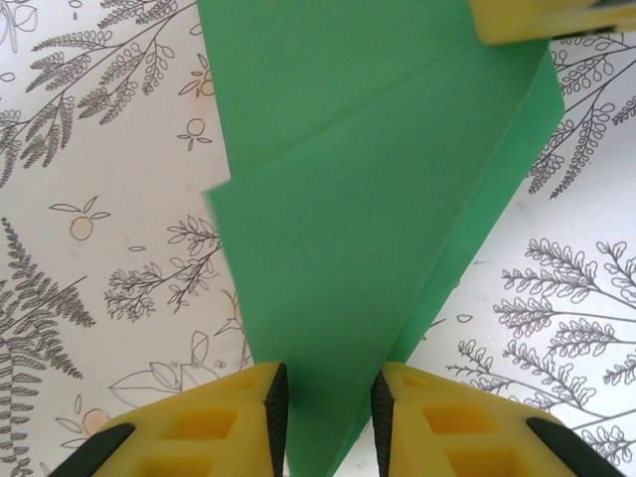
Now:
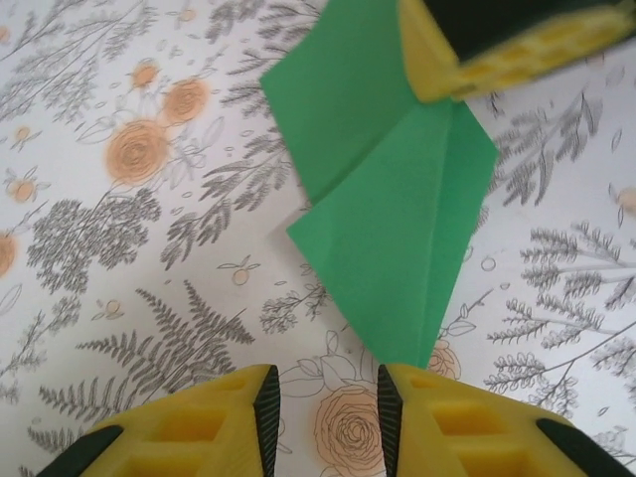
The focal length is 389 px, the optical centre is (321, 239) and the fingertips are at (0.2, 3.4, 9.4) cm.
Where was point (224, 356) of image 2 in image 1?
[53, 337]
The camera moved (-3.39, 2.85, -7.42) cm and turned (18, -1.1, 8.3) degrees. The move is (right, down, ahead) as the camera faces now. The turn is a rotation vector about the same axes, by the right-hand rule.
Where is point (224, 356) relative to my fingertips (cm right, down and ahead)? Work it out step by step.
Same point in image 1: (53, 337)
Lens distortion: small
Without the rotation = (53, 337) rotated by (-18, 1.1, -8.3) degrees = (51, 527)
Parallax in x = 51 − 224 = -173 px
Pixels from centre = 51 − 321 = -270 px
Depth = (focal length × move right − pixels from centre × move ahead) / parallax = (389 × (-3.39) − (-270) × (-7.42)) / (-173) = (-1318.71 − 2003.4) / (-173) = -3322.11 / (-173) = 19.2 cm
Right of the camera = (x − centre x) × depth / focal length = (224 − 321) × 19.2 / 389 = -4.8 cm
Down from the camera = (y − centre y) × depth / focal length = (356 − 239) × 19.2 / 389 = 5.8 cm
From the fingertips = (right, down, depth) − fingertips = (-4.8, 5.8, 19.2) − (0.2, 3.4, 9.4) = (-5.0, 2.4, 9.8) cm
Between the fingers? no
